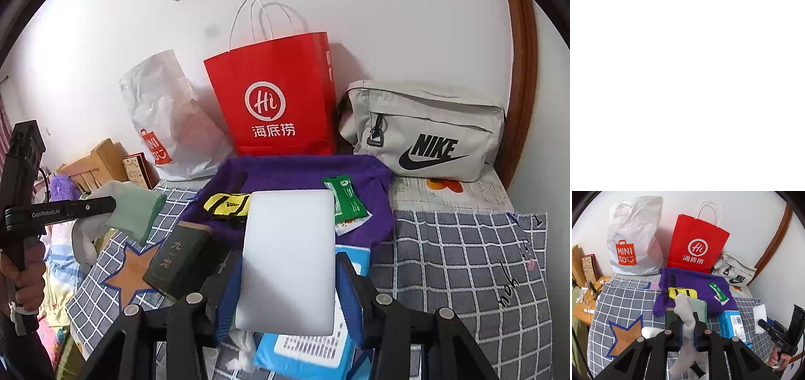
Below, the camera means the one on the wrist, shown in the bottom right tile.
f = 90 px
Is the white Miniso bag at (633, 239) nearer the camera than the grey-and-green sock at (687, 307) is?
No
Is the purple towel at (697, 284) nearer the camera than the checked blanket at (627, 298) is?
No
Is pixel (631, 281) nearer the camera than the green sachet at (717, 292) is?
Yes
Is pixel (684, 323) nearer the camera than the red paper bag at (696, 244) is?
Yes
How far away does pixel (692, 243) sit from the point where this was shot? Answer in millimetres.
About 326 mm from the camera.
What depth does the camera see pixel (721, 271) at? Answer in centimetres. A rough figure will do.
About 47 cm.
